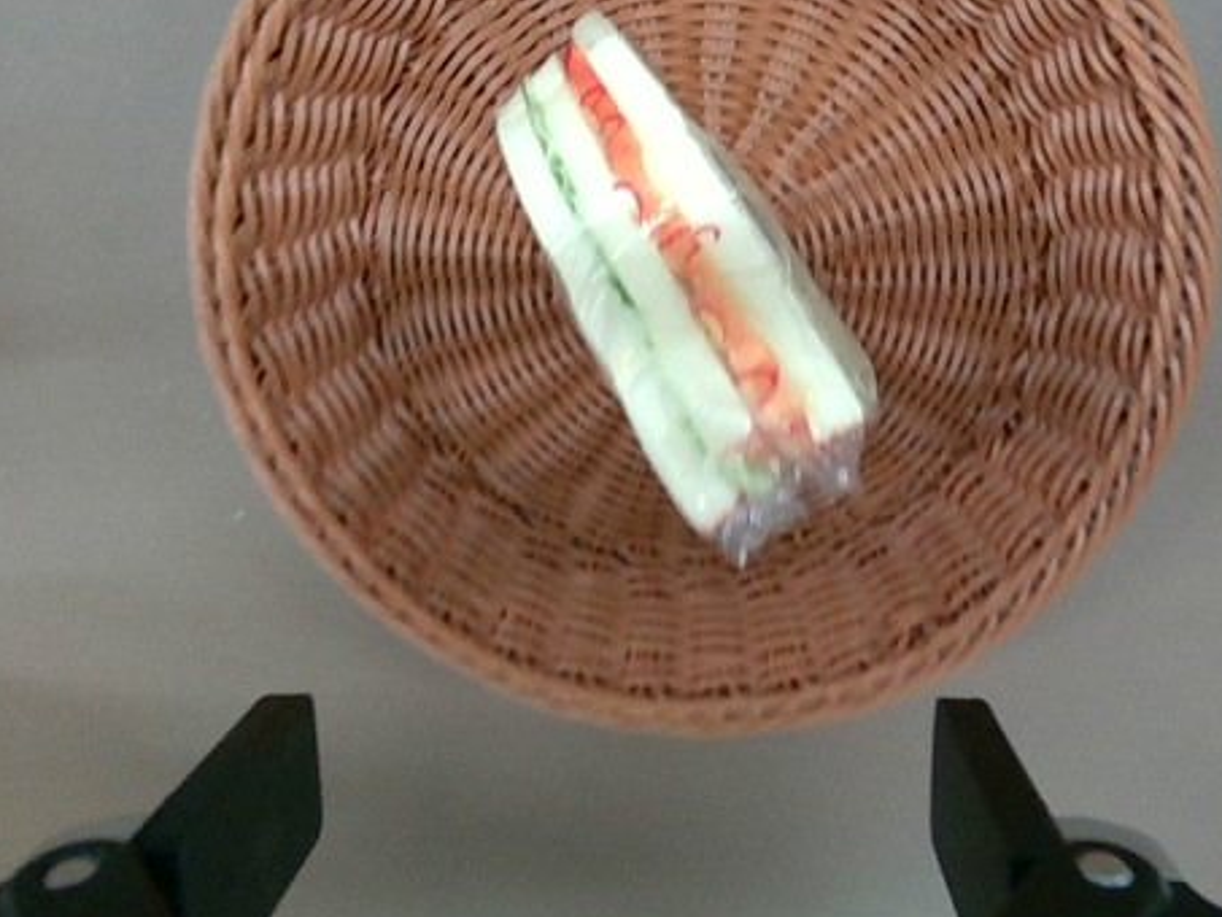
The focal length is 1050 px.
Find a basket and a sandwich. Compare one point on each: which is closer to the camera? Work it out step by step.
Basket: pixel (327, 503), depth ≈ 32.3 cm
Sandwich: pixel (675, 324), depth ≈ 24.9 cm
Comparison: 24.9 < 32.3
Closer to the camera: sandwich
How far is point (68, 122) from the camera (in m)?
0.34
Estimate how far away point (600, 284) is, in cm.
26.3
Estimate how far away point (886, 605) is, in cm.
34.5
